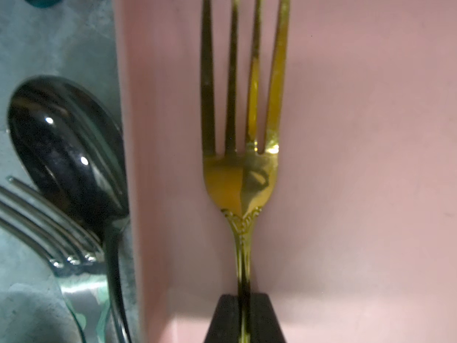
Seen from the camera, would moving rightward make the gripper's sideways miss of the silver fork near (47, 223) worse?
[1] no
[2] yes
[2]
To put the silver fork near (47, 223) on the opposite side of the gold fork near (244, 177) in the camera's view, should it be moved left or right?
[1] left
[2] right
[2]
